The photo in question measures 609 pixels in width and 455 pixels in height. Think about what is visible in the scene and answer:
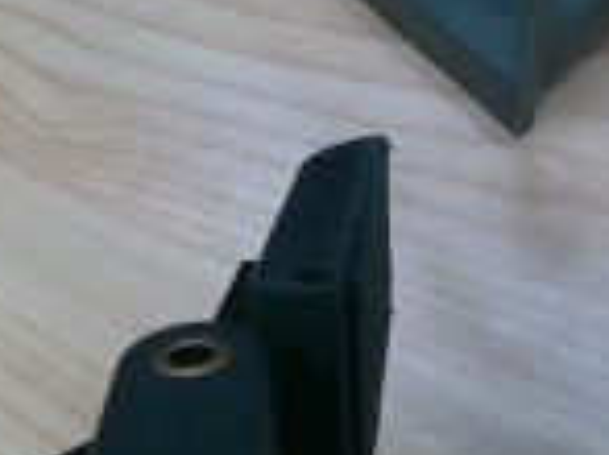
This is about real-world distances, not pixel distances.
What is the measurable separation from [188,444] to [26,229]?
0.359 feet

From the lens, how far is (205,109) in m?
0.172

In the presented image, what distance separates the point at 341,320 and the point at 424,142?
91mm

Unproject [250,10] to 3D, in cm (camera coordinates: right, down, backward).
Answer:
(-1.0, -4.4, -18.3)

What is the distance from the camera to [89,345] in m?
0.152

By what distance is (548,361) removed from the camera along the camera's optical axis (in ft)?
0.449

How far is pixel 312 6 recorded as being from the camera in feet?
0.595

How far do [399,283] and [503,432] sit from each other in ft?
0.097

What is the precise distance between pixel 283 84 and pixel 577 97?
0.055m

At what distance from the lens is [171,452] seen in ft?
0.207

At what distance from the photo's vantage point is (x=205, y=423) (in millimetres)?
65

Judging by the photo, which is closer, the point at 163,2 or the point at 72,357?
the point at 72,357

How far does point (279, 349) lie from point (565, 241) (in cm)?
8.4

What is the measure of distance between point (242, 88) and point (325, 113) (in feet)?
0.057

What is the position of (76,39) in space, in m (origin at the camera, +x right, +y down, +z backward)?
(-0.044, -0.038, -0.186)

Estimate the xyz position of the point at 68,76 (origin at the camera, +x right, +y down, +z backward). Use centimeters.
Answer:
(-4.5, -2.9, -18.1)

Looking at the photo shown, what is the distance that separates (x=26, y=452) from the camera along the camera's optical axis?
0.145m

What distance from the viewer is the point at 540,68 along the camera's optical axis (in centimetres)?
14.6

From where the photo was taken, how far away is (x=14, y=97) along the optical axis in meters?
0.181
